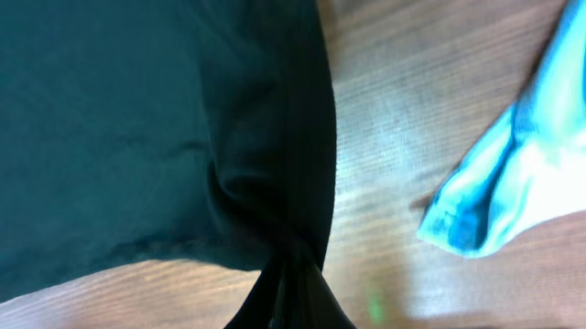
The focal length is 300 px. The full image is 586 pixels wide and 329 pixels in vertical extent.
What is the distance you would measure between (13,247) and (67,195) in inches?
3.60

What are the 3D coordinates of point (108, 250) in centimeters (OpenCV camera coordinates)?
(-13.8, 6.7, 22.4)

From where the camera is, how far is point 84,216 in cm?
19.9

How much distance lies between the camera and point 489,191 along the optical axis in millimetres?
147

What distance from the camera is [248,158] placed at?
15.1 cm

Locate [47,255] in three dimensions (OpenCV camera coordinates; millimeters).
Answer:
(-193, 73, 234)

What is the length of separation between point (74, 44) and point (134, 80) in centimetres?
2.7

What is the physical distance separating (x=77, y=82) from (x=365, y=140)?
140 mm

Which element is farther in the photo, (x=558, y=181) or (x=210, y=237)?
(x=210, y=237)

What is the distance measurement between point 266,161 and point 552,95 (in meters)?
0.12

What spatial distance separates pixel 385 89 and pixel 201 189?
114 millimetres

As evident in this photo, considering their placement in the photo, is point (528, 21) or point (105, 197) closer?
point (528, 21)

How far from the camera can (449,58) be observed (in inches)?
4.64

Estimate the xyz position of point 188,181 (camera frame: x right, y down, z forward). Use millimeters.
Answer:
(-59, 11, 172)

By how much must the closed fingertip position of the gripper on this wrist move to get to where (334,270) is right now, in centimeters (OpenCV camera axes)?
(3.2, 4.2, 11.8)

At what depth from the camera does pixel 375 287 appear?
0.22m

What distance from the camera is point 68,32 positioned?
4.91 inches

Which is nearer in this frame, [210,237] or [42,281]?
[210,237]

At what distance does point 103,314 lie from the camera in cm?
29.9

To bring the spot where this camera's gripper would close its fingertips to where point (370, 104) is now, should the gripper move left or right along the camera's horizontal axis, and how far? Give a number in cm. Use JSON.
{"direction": "right", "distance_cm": 3.6}

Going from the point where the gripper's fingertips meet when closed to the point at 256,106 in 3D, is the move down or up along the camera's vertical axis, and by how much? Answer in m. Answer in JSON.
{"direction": "up", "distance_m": 0.061}

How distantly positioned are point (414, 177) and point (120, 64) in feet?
0.50

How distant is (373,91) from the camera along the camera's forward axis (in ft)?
0.42

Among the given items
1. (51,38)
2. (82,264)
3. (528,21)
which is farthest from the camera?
(82,264)

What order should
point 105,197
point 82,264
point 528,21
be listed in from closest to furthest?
point 528,21
point 105,197
point 82,264

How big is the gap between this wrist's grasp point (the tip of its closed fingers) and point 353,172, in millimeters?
77

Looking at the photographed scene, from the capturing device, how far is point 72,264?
9.56 inches
